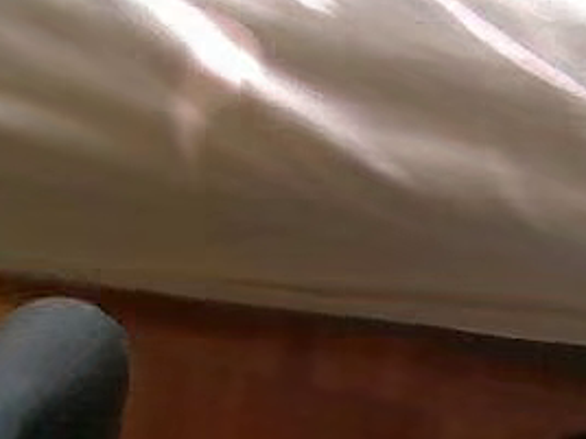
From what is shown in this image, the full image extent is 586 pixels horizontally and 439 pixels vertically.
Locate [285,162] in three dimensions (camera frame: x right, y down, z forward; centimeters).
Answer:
(-0.3, -1.8, 28.1)

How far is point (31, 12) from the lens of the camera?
0.903 feet

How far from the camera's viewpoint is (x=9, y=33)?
279 millimetres

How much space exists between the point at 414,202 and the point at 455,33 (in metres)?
0.053

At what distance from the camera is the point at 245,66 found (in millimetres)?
268

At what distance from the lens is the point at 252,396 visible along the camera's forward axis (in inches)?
27.94

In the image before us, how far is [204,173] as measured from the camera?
29.3 cm

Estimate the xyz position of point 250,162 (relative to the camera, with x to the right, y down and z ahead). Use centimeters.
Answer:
(-1.4, -1.8, 28.4)

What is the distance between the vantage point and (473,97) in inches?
10.12

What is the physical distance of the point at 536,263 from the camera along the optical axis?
0.288 m

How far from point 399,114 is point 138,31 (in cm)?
8.2

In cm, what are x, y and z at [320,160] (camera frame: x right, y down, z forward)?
(0.8, -1.8, 27.6)

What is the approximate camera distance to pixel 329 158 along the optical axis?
275mm

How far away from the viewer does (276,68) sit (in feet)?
0.875
